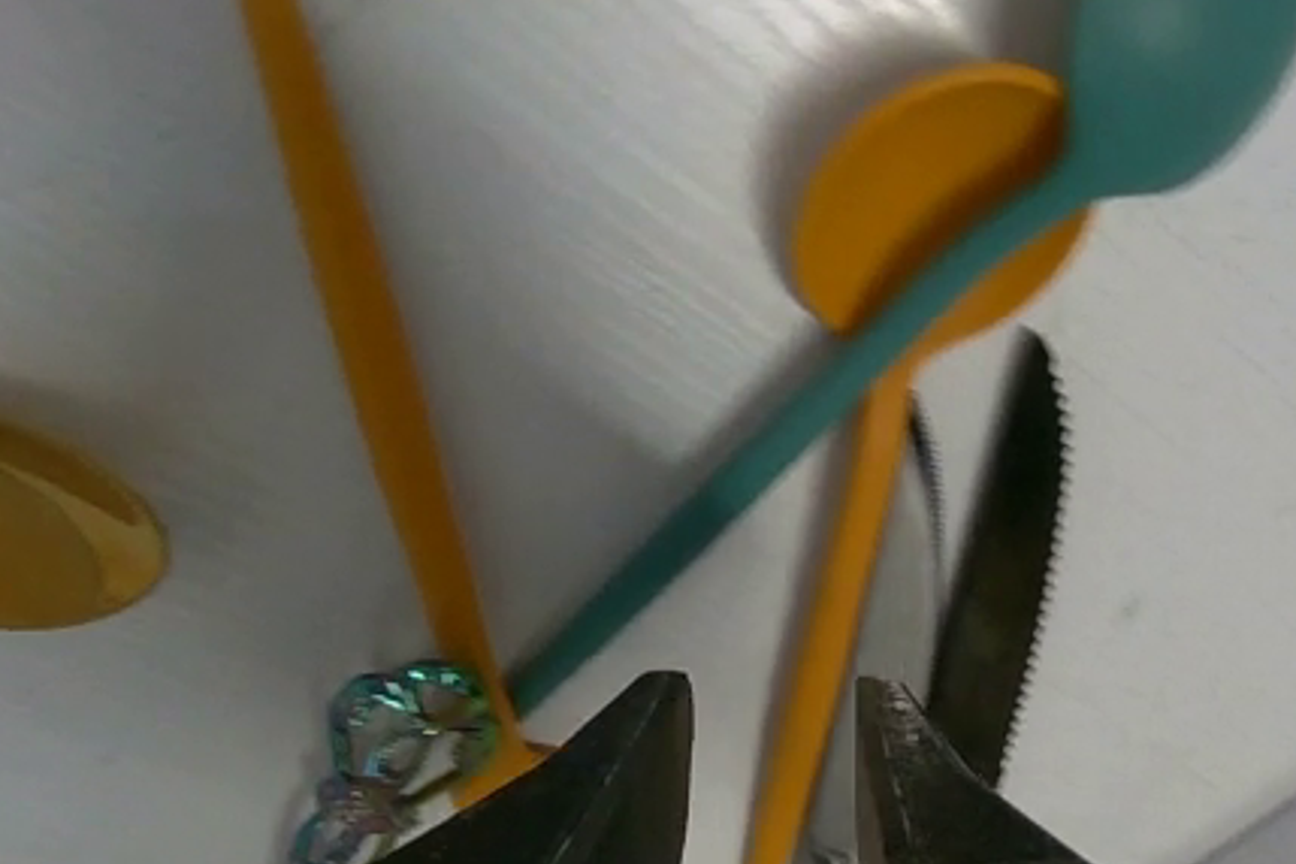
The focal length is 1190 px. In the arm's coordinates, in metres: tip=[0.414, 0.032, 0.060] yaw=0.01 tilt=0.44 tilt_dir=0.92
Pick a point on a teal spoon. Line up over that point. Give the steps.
Teal spoon: pixel (1191, 13)
Spot straight below the gripper: (704, 546)
Error right in the image ≈ 0.060 m
Error up in the image ≈ 0.075 m
Image right, in the arm's axes = (cos(yaw), sin(yaw)) = (cos(0.01), sin(0.01)) = (1.000, 0.010)
Image up, in the arm's axes = (-sin(yaw), cos(yaw)) = (-0.010, 1.000)
Move = error right × image right + error up × image up = 0.060 × (1.000, 0.010) + 0.075 × (-0.010, 1.000) = (0.059, 0.076) m
New position = tip + move = (0.414, 0.032) + (0.059, 0.076) = (0.473, 0.108) m
Length of the move = √(0.059² + 0.076²) = 0.096 m
Lined up before the move (within 0.02 m)? 0.096 ≥ 0.02, so no
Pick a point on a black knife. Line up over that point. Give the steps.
Black knife: pixel (986, 651)
Spot straight below the gripper: (704, 546)
Error right in the image ≈ 0.049 m
Error up in the image ≈ -0.029 m
Image right, in the arm's axes = (cos(yaw), sin(yaw)) = (cos(0.01), sin(0.01)) = (1.000, 0.010)
Image up, in the arm's axes = (-sin(yaw), cos(yaw)) = (-0.010, 1.000)
Move = error right × image right + error up × image up = 0.049 × (1.000, 0.010) + (-0.029) × (-0.010, 1.000) = (0.049, -0.029) m
New position = tip + move = (0.414, 0.032) + (0.049, -0.029) = (0.463, 0.003) m
Length of the move = √(0.049² + (-0.029)²) = 0.057 m
Lined up before the move (within 0.02 m)? 0.057 ≥ 0.02, so no
